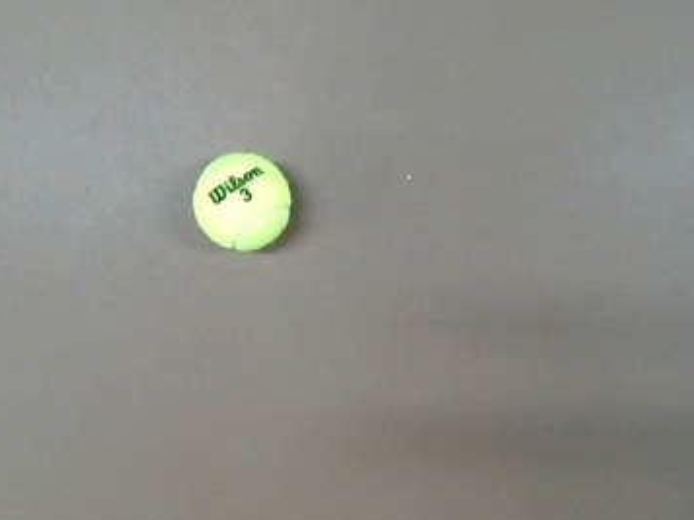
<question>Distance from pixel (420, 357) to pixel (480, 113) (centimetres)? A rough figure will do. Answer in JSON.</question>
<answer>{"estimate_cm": 19}</answer>
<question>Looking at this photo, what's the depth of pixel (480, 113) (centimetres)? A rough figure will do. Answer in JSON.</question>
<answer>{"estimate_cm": 58}</answer>
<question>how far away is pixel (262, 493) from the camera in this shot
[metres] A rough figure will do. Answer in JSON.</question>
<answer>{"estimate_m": 0.59}</answer>
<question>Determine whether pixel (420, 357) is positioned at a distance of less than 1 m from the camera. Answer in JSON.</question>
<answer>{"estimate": true}</answer>
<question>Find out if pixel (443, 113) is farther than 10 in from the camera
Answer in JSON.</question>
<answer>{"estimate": true}</answer>
